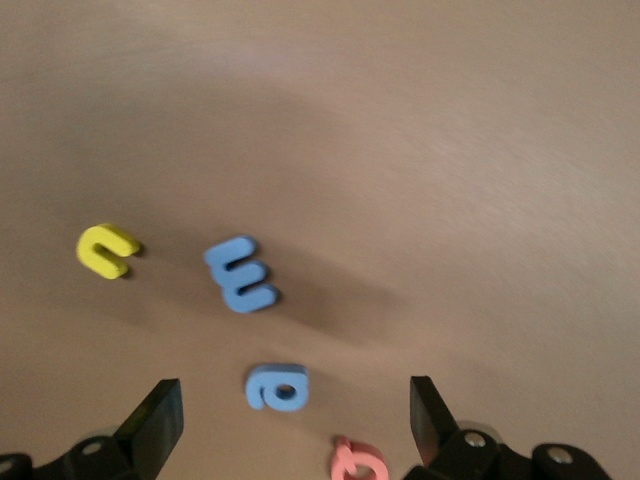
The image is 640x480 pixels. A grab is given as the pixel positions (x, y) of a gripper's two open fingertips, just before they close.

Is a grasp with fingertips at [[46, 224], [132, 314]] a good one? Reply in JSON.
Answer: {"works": false, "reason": "slips"}

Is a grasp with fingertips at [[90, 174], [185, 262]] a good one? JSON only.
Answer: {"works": false, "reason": "misses"}

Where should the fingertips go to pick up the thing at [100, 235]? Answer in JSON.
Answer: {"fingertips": [[70, 221], [148, 275]]}

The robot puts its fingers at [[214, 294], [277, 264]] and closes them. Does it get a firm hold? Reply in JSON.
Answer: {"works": true}

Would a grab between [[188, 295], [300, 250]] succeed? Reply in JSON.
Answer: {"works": true}

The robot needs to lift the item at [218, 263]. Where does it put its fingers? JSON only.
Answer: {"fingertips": [[202, 289], [284, 256]]}

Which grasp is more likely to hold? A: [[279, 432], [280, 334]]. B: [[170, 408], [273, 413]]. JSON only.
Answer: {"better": "A", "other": "slips"}

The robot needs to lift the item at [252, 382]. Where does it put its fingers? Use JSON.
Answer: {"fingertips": [[279, 348], [279, 420]]}

